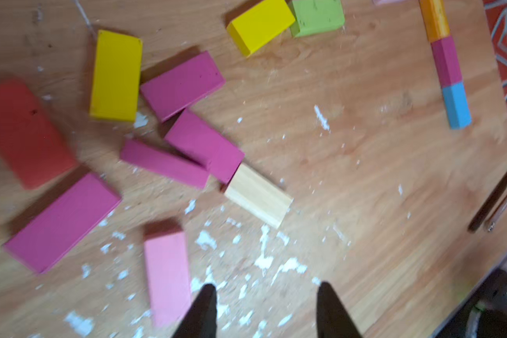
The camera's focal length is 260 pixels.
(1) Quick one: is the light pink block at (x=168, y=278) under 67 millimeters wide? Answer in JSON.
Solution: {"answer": true}
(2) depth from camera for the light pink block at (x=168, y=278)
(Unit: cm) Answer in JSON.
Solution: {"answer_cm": 19.2}
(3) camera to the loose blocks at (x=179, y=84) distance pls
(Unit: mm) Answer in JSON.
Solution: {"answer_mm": 201}
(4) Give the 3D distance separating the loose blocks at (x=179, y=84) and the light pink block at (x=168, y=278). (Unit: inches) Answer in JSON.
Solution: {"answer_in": 5.3}
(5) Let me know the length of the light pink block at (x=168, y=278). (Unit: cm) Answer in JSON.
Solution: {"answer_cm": 6.1}
